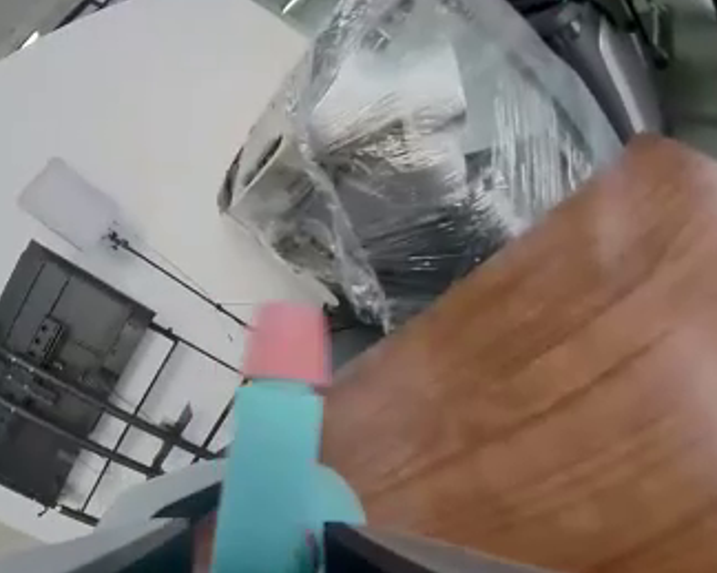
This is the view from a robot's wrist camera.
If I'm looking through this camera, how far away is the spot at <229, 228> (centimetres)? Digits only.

160.4

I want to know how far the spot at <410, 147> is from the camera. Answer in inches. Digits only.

19.4

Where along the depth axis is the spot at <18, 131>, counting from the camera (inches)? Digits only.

42.6

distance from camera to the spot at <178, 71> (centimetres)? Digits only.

154.5

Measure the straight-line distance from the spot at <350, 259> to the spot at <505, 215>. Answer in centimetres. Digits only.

26.0

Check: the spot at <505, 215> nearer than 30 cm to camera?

No.

